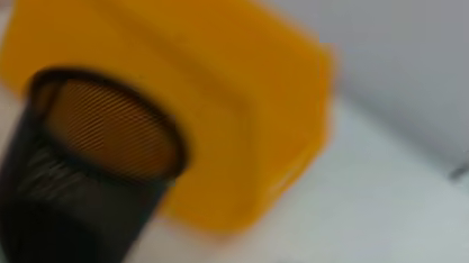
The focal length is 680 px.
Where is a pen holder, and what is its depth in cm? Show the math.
Position in the image: (84, 191)
Opposite edges: (5, 151), (138, 237)
Size in the image = √((138 − 5)² + (237 − 151)²) = 158 px
Real size ≈ 7.7 cm
Distance = focal length × real size ÷ size in the image = 680 × 7.7 ÷ 158 = 33.1 cm
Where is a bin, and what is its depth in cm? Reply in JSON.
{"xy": [186, 90], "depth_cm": 40.4}
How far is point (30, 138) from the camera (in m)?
0.300
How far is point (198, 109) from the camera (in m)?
0.404
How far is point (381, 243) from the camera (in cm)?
58.9
